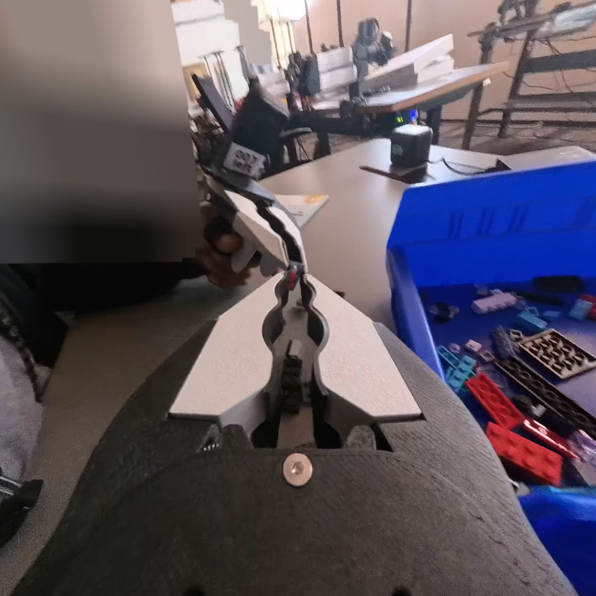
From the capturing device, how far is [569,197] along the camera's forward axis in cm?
19.3

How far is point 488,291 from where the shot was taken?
23.3 cm

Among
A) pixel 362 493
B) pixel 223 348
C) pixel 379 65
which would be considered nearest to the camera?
pixel 362 493

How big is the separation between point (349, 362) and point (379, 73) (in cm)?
183.9

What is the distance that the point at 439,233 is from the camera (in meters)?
0.225

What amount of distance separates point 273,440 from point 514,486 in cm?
14.1

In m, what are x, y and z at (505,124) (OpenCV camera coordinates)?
(2.157, -1.802, 2.599)

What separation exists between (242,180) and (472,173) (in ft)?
1.297

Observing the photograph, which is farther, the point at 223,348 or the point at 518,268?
the point at 518,268

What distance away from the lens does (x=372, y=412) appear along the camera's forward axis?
66 millimetres

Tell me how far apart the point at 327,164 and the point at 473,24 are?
379.7 cm

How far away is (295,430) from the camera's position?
0.183m

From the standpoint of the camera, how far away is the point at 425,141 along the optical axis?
471 millimetres

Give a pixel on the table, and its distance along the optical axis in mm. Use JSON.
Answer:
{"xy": [348, 245], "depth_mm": 349}

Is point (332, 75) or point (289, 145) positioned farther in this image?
point (289, 145)

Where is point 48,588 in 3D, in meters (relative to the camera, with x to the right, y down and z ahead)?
(-0.039, 0.046, 0.039)

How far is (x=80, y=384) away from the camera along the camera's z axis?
0.261m

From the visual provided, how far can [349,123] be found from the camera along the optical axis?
1250 mm
